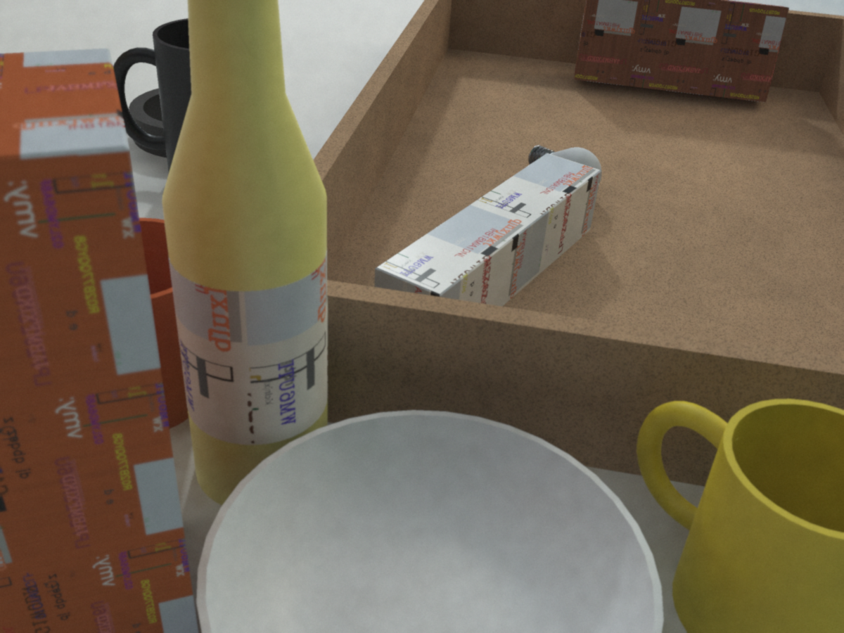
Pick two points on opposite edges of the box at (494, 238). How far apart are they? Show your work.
Physical span ≈ 6.0 cm
Edge pixels: (471, 204), (526, 285)
Span in pixels = √((526 − 471)² + (285 − 204)²) = 98 px
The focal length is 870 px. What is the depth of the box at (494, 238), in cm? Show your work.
Depth = focal length × physical span ÷ span in pixels = 870 × 6.0 ÷ 98 = 53.3 cm
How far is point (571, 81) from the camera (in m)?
0.848
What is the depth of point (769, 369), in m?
0.364
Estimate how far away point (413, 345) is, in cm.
39.1
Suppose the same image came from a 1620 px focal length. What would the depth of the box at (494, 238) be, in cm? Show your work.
Depth = focal length × physical span ÷ span in pixels = 1620 × 6.0 ÷ 98 = 99.2 cm
